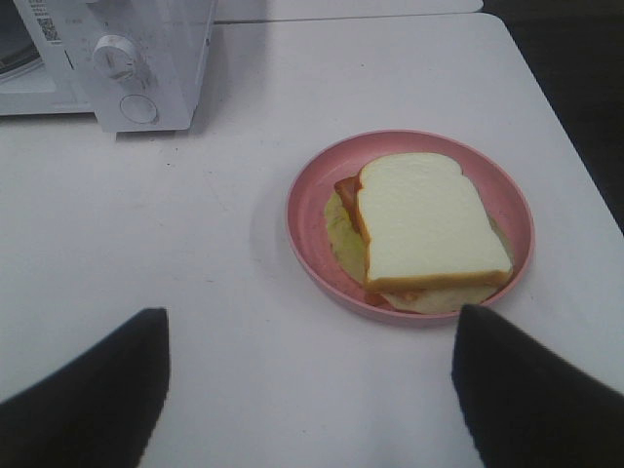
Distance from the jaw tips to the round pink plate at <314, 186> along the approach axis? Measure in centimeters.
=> approx. 34 cm
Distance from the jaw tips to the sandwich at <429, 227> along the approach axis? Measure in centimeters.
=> approx. 25 cm
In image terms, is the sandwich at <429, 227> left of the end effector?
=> no
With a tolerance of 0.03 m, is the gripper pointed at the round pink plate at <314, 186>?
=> no
